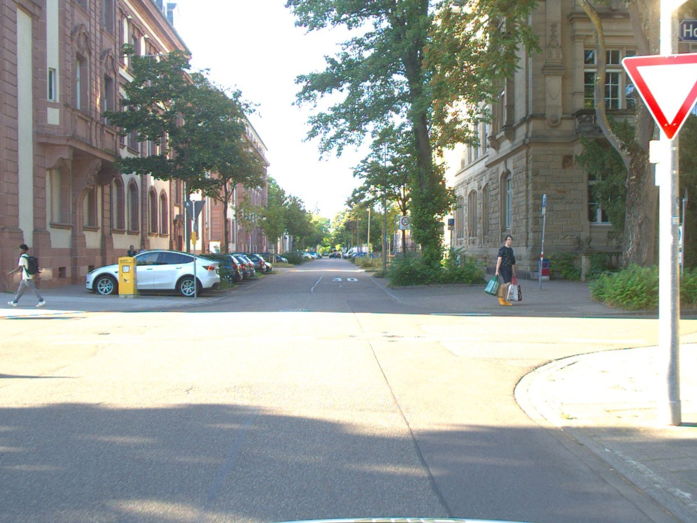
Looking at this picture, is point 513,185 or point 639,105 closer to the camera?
point 639,105

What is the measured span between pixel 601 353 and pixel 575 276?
1995 cm

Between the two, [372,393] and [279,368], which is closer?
[372,393]

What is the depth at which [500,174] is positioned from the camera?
121ft

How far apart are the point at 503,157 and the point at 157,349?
27.4 m

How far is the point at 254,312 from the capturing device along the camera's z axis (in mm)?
17823

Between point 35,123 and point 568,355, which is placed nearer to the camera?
point 568,355

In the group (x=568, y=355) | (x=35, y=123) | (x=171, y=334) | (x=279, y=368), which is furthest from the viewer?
(x=35, y=123)

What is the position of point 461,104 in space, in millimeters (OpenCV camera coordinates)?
(4063, -5368, 25101)

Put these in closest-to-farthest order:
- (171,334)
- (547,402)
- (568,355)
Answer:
(547,402) < (568,355) < (171,334)

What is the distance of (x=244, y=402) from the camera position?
726 cm

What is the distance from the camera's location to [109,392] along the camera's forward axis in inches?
314

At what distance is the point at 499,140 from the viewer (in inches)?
1438

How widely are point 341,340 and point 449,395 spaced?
469 centimetres

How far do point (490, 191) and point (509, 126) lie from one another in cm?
591

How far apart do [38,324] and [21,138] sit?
1237cm

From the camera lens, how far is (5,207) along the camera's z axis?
24.0 m

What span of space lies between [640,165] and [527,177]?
11865mm

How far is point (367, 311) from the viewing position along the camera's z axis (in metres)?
17.8

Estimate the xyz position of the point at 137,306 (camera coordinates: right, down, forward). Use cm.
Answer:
(-621, 126, 2090)

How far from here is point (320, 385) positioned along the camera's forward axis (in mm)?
8121

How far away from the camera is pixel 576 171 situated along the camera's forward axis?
103 feet

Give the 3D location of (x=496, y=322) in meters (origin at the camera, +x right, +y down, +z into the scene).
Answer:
(3.21, 1.26, 15.13)
